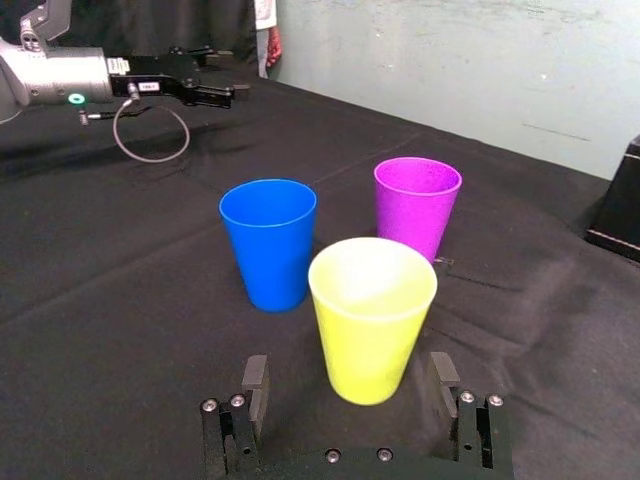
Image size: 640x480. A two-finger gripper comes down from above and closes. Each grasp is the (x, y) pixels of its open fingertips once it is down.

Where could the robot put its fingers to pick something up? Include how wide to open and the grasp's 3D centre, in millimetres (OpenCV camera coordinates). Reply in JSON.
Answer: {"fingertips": [[290, 306], [448, 323]], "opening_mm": 86, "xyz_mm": [24, 37, 213]}

